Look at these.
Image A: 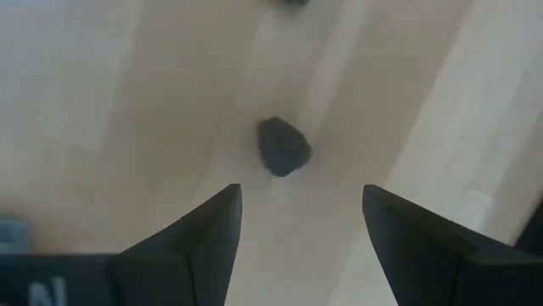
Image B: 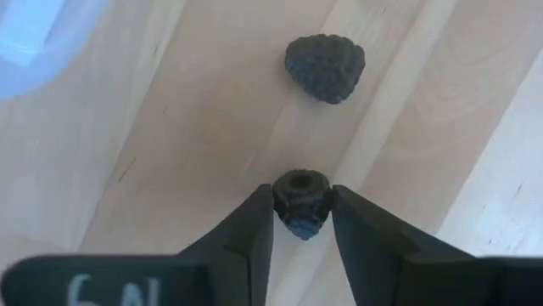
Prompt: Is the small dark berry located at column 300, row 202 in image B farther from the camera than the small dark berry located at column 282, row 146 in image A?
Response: no

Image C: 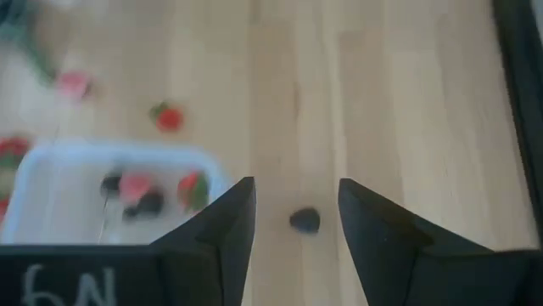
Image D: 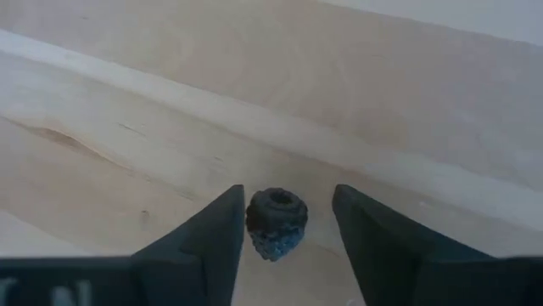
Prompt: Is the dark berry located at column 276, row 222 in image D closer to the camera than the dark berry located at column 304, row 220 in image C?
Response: yes

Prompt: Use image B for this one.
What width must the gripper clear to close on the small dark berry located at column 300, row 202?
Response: approximately 0.9 inches

